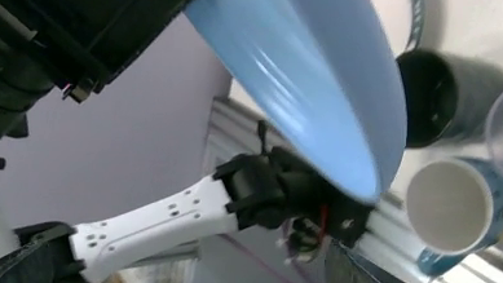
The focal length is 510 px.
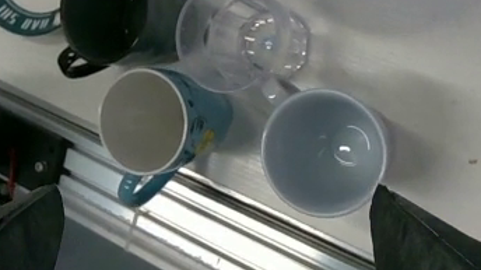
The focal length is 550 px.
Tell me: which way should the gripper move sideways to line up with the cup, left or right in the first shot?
right
